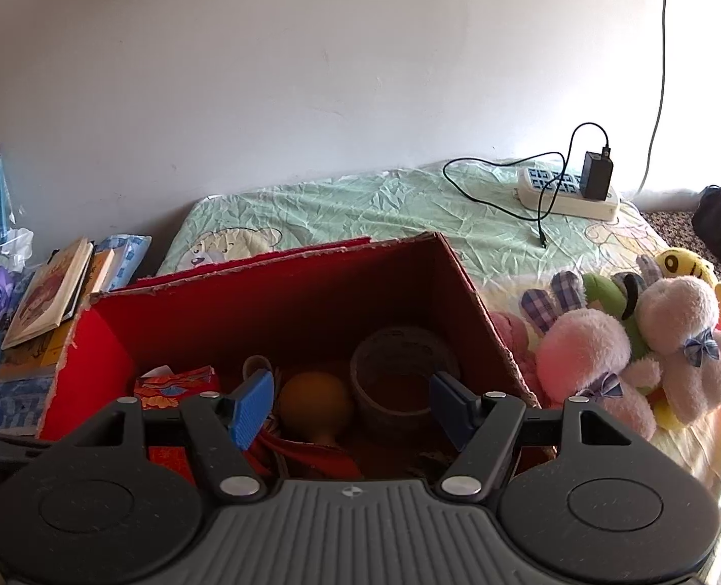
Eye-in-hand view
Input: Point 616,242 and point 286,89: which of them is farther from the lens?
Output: point 286,89
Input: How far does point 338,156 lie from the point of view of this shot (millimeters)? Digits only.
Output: 632
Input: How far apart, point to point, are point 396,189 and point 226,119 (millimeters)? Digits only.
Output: 314
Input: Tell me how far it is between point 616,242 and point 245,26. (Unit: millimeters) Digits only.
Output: 652
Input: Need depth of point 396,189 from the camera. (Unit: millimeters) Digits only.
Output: 606
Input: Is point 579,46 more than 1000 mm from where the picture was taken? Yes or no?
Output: No.
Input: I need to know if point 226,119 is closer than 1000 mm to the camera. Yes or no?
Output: Yes.
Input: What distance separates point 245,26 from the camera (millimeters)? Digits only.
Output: 462
